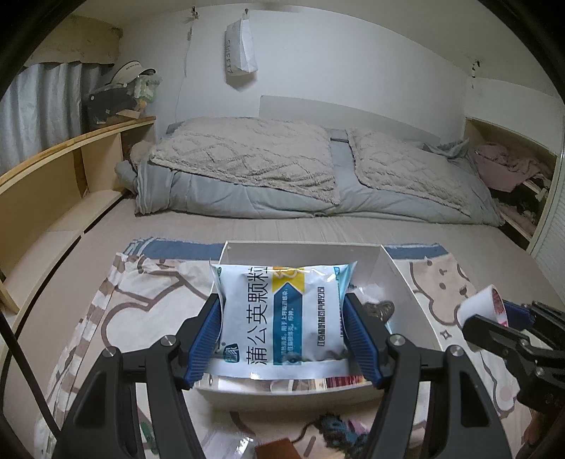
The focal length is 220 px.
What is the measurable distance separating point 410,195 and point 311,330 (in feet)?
2.966

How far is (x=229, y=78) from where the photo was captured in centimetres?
82.1

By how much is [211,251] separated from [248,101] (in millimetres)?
817

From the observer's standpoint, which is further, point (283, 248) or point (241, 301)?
point (283, 248)

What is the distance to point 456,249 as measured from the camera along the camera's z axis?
62.6 centimetres

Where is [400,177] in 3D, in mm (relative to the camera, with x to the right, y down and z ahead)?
(507, -273, 785)

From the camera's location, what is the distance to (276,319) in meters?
0.107

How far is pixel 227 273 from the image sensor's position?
11.7 centimetres

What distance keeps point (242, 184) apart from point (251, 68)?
0.579 m

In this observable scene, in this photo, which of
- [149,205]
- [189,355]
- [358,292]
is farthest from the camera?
[149,205]

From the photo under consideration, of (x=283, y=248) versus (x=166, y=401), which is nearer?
(x=166, y=401)

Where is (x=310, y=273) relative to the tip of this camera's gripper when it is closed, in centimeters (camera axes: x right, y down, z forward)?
(1.7, -1.8, -1.1)

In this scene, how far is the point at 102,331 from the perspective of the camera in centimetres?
27.0

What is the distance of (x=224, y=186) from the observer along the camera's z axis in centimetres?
68.6

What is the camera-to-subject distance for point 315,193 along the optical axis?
74.1 centimetres

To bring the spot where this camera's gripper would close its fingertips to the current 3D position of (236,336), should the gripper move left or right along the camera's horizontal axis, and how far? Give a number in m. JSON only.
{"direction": "left", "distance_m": 0.022}

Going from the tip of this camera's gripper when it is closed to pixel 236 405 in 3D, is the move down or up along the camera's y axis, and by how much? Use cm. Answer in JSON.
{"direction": "down", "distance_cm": 16.8}

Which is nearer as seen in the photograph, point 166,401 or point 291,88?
point 166,401

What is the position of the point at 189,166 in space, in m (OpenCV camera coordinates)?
(-0.300, -0.254, 0.648)

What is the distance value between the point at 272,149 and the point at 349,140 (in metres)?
0.435

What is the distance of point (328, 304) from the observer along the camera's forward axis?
110 mm

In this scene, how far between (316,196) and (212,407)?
2.229 feet

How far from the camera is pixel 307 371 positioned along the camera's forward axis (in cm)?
9.6

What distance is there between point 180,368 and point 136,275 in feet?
1.414

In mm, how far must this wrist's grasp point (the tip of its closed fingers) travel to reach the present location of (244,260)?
284

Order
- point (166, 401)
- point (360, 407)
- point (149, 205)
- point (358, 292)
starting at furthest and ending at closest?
point (149, 205) > point (358, 292) > point (360, 407) > point (166, 401)

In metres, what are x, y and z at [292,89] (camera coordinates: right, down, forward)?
(0.061, -0.756, 0.882)
